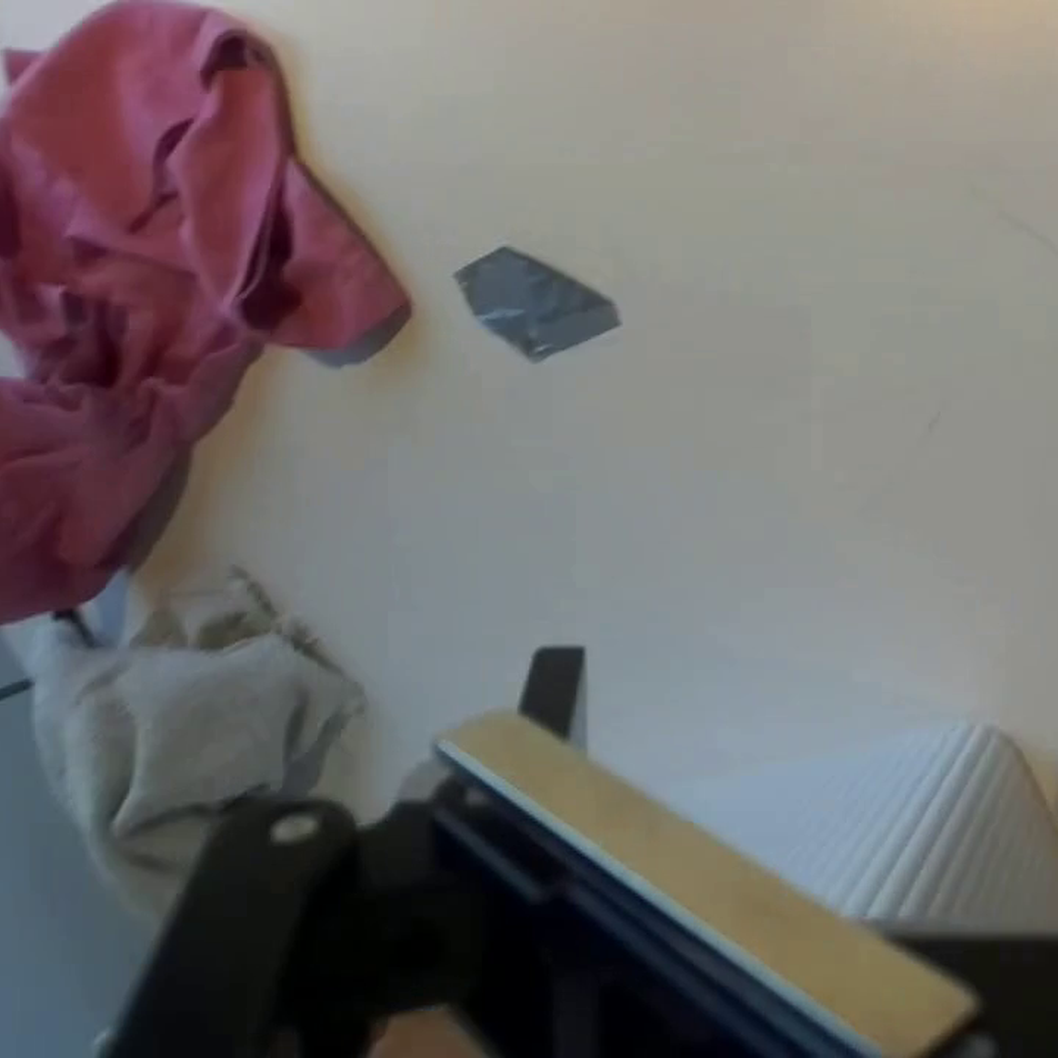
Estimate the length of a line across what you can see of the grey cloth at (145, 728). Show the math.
Actual span ≈ 14.7 cm
Edges: (66, 807), (269, 606)
Span in the image = √((269 − 66)² + (807 − 606)²) = 286 px
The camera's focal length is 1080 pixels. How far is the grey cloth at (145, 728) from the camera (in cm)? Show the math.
Distance = focal length × actual span / span in the image = 1080 × 14.7 / 286 = 55.5 cm
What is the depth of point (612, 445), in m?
0.43
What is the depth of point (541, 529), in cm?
45.5
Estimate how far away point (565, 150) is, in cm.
40.0
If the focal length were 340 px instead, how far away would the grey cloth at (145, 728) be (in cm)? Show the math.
Distance = focal length × actual span / span in the image = 340 × 14.7 / 286 = 17.5 cm
